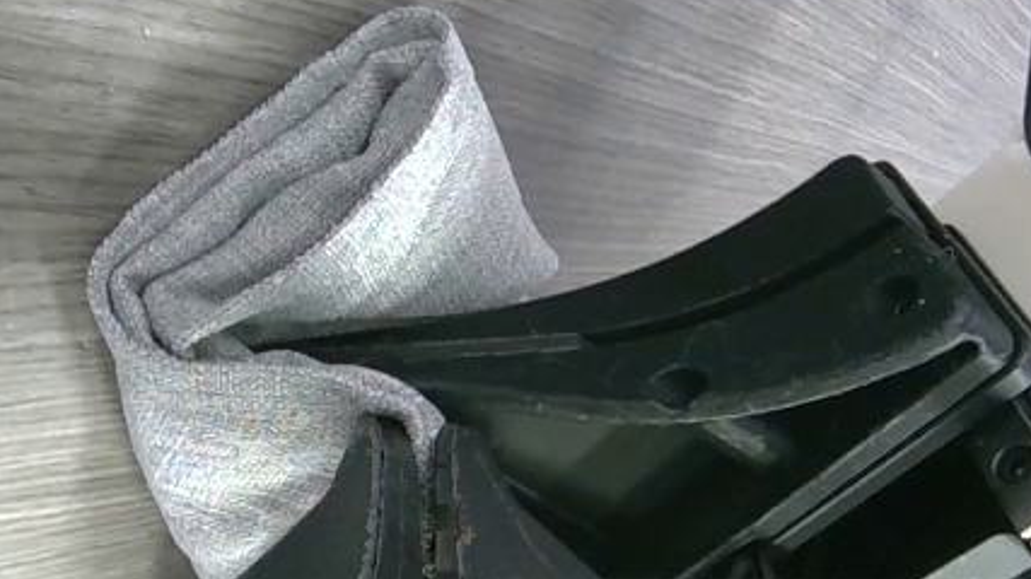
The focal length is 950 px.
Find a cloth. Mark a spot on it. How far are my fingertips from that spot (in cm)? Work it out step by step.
Where the fingertips would meet: pixel (422, 435), depth ≈ 14.9 cm
Cloth: pixel (358, 203), depth ≈ 14.9 cm
Ahead = object depth - fingertip depth = 14.9 - 14.9 = 0.0 cm
Right of the fingertips ≈ -1.0 cm
Down from the fingertips ≈ -3.6 cm
Total distance = sqrt(ahead^2 + right^2 + down^2) = sqrt(0.0^2 + (-1.0)^2 + (-3.6)^2) = 3.7 cm
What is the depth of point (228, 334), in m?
0.155
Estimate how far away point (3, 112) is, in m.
0.124
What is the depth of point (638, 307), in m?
0.160
